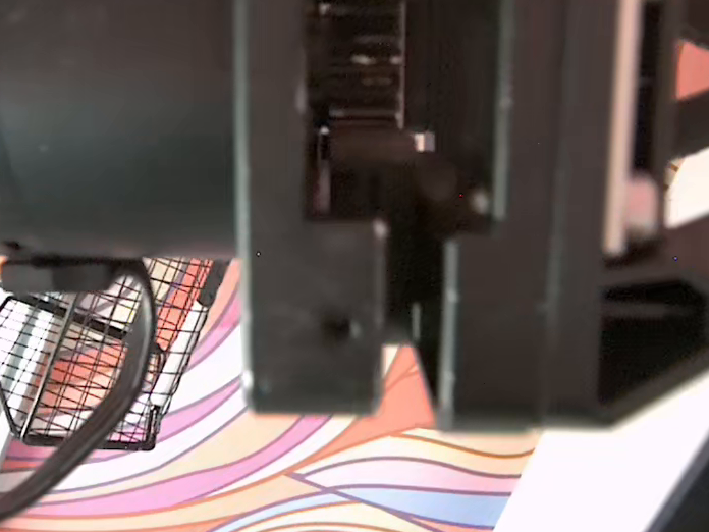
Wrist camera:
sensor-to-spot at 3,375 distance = 516 millimeters
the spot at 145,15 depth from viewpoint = 75 millimeters
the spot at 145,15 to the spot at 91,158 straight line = 17 millimeters
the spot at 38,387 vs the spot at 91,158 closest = the spot at 91,158
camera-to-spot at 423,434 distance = 575 millimeters
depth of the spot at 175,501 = 575 millimeters
